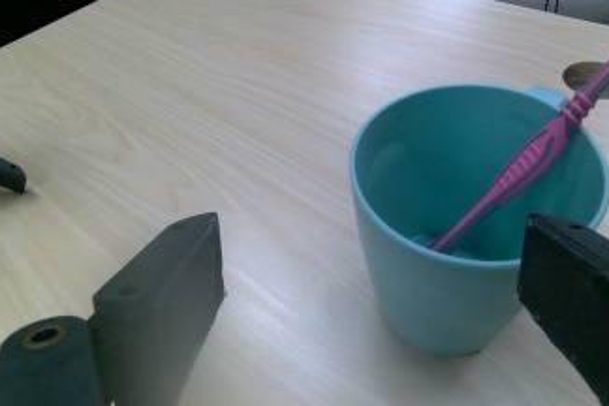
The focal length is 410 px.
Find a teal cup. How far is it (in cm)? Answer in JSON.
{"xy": [437, 143], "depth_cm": 18.7}
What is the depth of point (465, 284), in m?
0.125
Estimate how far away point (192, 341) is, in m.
0.080
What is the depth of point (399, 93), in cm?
33.5
